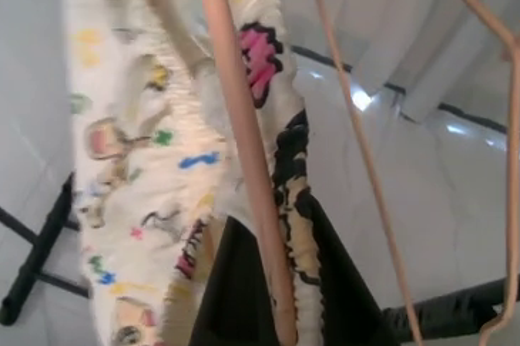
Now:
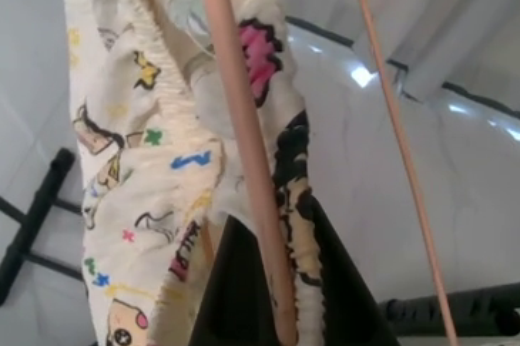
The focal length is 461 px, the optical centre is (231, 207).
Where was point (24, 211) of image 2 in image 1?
[37, 232]
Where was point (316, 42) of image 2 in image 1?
[317, 68]
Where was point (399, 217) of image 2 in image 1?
[400, 234]
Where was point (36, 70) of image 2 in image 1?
[49, 99]
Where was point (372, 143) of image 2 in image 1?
[372, 163]
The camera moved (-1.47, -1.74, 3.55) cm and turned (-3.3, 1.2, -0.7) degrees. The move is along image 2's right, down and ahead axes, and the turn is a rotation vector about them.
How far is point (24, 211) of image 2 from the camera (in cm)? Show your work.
Match in image 1: (37, 232)
Lens distortion: small
Corrected for the turn = (37, 232) rotated by (3.3, -1.2, 0.7) degrees = (26, 203)
Parallax in y = 203 - 211 = -8 px, too small to triangulate
Depth by eye ≈ 110.4 cm
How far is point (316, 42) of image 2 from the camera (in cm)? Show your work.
Match in image 1: (317, 68)
Lens distortion: small
Corrected for the turn = (317, 68) rotated by (3.3, -1.2, 0.7) degrees = (310, 40)
Parallax in x = 310 - 316 = -6 px, too small to triangulate
Depth by eye ≈ 125.7 cm
